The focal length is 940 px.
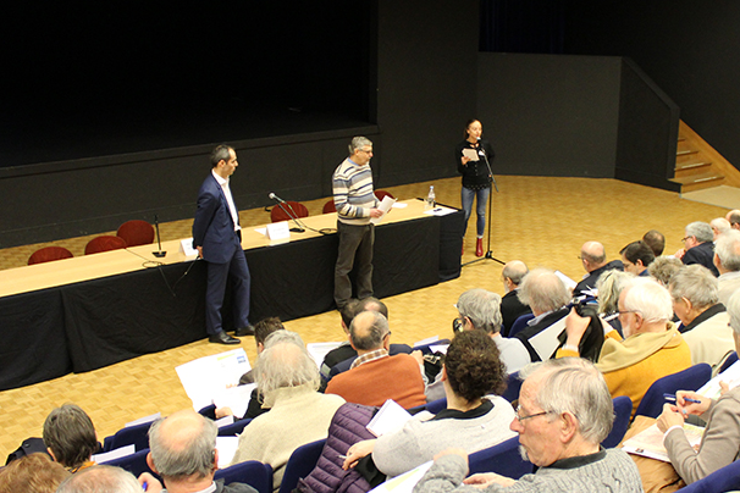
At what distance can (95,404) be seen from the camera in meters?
6.58

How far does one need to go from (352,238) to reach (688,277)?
3880 mm

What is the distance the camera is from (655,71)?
14.3 m

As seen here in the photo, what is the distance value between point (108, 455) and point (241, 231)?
12.6 ft

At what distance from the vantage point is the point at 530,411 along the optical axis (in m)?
2.32

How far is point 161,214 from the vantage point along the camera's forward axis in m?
11.0

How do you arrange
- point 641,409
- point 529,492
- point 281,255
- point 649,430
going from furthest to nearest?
point 281,255, point 641,409, point 649,430, point 529,492

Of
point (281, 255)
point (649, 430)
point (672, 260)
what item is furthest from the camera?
point (281, 255)

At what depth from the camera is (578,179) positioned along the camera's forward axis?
14.0 m

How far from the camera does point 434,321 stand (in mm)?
8109

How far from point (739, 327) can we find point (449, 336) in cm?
467

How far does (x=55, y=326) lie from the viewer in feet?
22.8

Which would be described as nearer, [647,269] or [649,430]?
[649,430]

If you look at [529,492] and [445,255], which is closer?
[529,492]

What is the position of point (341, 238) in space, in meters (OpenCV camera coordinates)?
(-0.24, -0.07, 8.16)

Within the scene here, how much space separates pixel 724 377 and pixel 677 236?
25.7 feet

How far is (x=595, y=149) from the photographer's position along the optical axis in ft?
46.1

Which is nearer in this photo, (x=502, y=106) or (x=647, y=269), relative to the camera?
(x=647, y=269)

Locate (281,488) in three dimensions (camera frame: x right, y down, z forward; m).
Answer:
(-0.32, 0.89, 3.52)

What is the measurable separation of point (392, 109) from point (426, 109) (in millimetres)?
612

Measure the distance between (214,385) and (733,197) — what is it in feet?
32.1

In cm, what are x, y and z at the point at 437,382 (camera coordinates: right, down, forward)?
(35, 69, 481)

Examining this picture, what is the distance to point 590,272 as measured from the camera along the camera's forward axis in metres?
6.45
